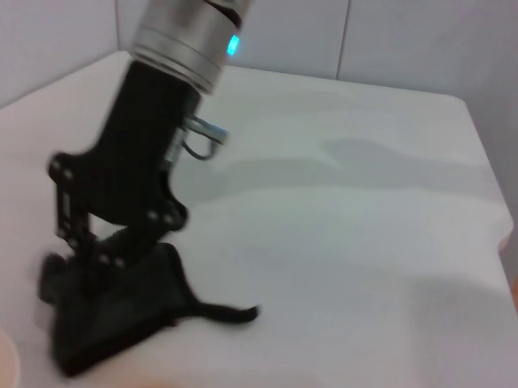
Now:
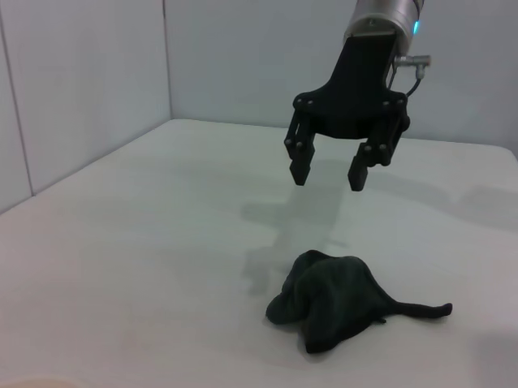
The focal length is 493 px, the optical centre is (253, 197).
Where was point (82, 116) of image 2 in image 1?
[18, 41]
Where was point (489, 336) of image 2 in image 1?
[428, 281]
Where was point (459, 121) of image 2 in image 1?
[416, 68]
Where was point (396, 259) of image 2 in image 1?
[344, 205]
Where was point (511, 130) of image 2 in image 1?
[466, 80]
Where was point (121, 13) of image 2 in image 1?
out of view
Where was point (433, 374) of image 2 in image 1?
[371, 317]
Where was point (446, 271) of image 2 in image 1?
[391, 218]
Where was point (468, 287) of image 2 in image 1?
[411, 234]
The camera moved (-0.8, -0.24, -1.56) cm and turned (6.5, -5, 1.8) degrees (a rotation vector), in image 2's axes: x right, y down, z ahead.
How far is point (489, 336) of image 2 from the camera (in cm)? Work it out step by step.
Same point in image 1: (428, 281)
Lens distortion: small
Without the rotation = (428, 281) rotated by (-6.5, 5, -1.8) degrees = (487, 338)
Shift in x = 487 − 489 = -2 px, too small to triangulate
Depth ≈ 38.7 cm
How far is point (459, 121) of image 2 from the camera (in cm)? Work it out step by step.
Same point in image 1: (416, 68)
Lens distortion: small
Without the rotation = (416, 68) rotated by (-6.5, 5, -1.8) degrees = (457, 117)
Shift in y = 117 − 121 = -4 px, too small to triangulate
Depth ≈ 80.7 cm
